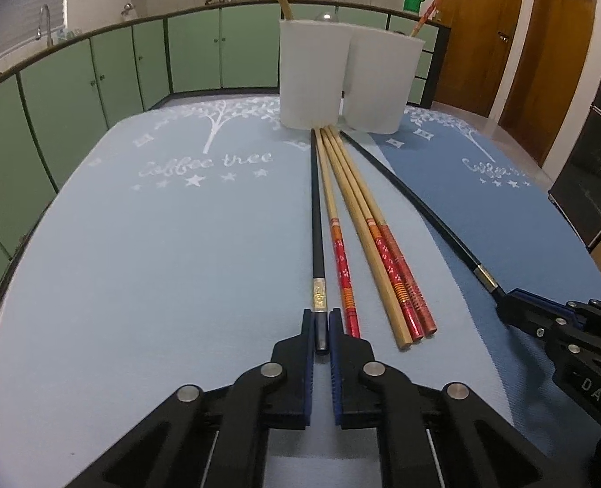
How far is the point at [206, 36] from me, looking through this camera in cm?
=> 148.3 cm or so.
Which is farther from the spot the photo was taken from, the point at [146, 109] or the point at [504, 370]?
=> The point at [146, 109], by depth.
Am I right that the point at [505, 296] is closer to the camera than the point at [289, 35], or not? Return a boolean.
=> True
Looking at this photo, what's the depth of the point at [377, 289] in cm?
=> Roughly 14.6 cm.
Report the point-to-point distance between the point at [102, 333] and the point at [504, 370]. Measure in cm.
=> ~23.0 cm
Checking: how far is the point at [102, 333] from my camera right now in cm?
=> It's about 11.7 cm away.
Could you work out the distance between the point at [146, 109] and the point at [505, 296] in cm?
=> roughly 214.6 cm
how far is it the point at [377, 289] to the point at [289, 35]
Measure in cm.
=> It comes to 23.3 cm.
